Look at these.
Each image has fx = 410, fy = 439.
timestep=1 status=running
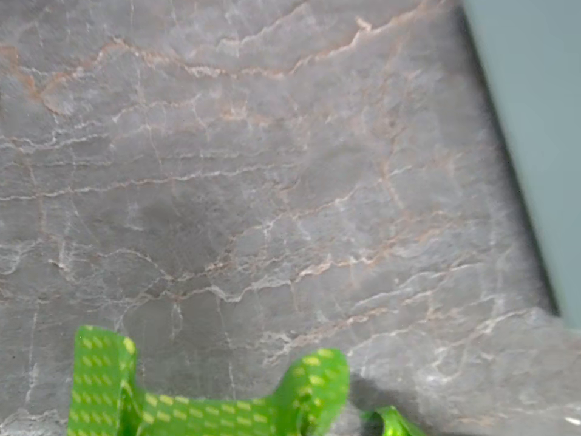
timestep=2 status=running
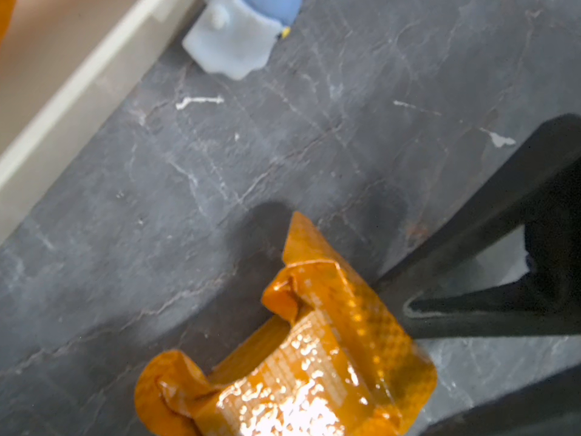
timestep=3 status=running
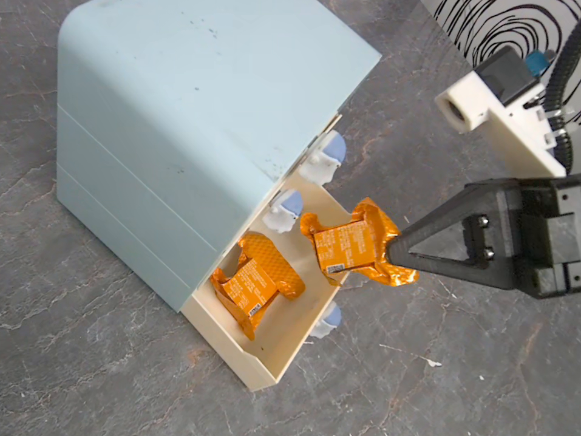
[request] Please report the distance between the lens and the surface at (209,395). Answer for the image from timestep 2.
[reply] 91 millimeters.
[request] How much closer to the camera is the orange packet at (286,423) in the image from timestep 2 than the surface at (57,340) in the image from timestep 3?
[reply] 158 millimeters.
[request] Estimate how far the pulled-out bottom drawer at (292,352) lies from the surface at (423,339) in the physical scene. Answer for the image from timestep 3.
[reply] 181 millimeters.
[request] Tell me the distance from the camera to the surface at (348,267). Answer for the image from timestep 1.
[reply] 163 millimeters.
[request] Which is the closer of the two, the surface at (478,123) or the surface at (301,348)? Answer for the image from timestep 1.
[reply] The surface at (301,348).
